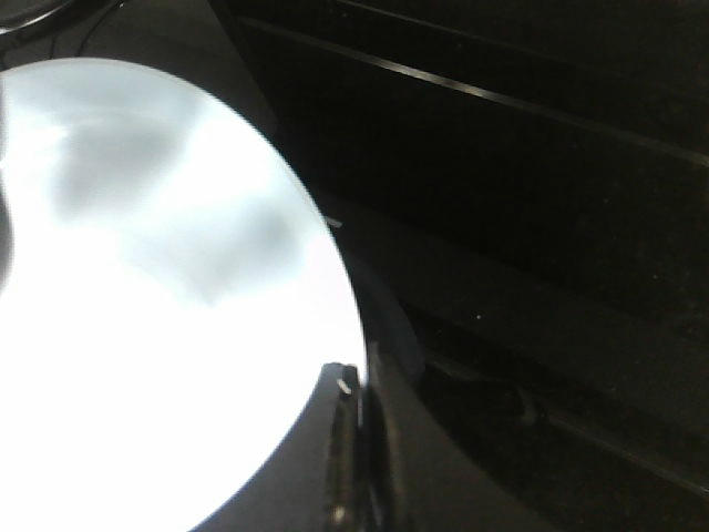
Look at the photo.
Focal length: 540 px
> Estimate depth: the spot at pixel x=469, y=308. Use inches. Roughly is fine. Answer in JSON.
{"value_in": 7}
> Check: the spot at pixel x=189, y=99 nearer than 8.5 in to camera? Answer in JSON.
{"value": true}
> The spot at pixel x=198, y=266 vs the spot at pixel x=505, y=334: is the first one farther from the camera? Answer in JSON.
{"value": false}
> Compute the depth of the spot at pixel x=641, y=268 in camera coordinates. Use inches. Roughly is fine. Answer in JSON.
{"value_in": 7}
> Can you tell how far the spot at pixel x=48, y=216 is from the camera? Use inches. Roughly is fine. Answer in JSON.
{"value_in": 6}
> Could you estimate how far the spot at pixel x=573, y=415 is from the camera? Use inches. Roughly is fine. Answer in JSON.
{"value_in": 7}
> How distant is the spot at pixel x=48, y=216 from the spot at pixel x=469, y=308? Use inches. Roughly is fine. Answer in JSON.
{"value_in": 5}
